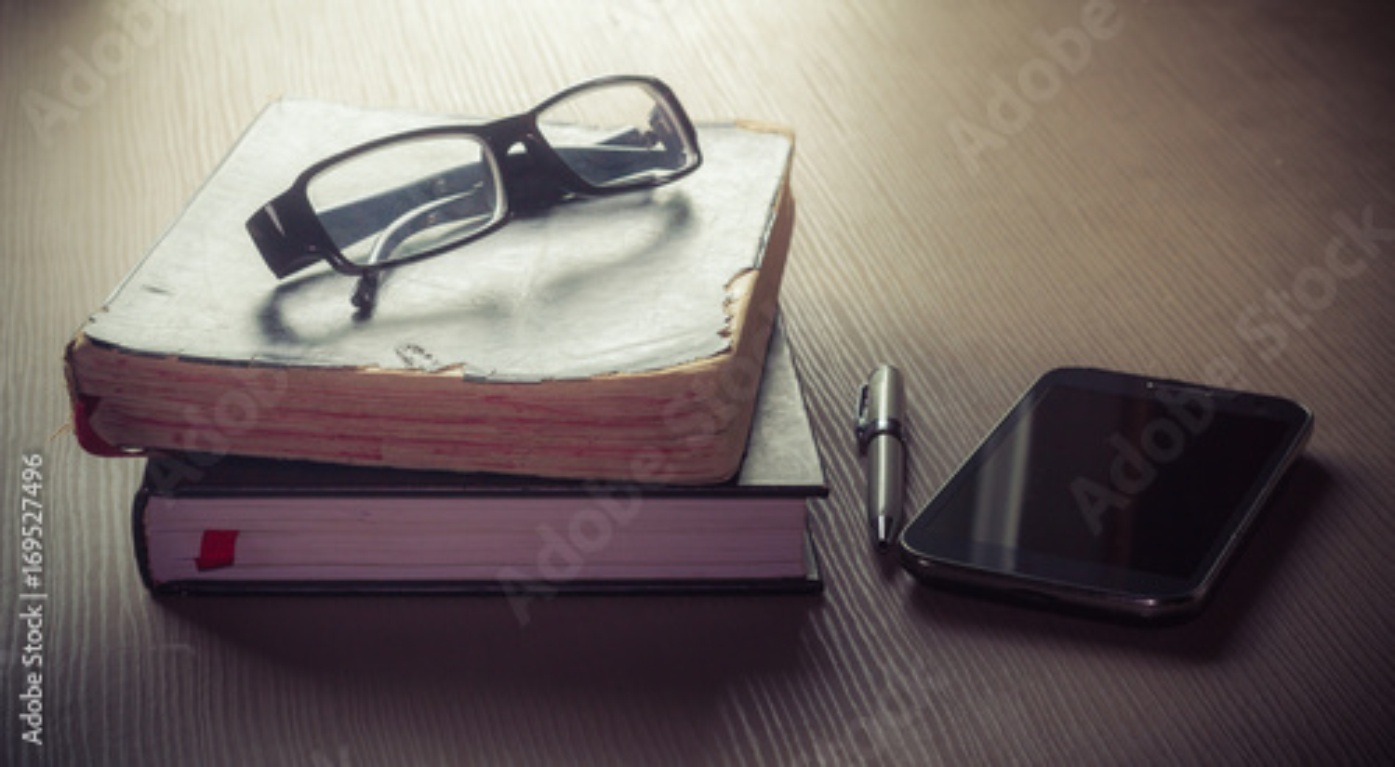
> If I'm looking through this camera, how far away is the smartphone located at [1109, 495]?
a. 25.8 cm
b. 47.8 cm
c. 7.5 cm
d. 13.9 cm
b. 47.8 cm
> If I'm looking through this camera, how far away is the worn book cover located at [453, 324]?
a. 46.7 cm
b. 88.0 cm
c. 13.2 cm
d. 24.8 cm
a. 46.7 cm
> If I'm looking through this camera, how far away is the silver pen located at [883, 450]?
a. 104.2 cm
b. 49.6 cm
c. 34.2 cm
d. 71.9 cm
b. 49.6 cm
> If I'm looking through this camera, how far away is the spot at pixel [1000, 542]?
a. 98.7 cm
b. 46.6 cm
b. 46.6 cm
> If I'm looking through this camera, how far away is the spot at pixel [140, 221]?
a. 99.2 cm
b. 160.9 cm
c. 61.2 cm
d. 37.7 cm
c. 61.2 cm
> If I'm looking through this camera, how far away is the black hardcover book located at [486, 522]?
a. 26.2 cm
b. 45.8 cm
b. 45.8 cm
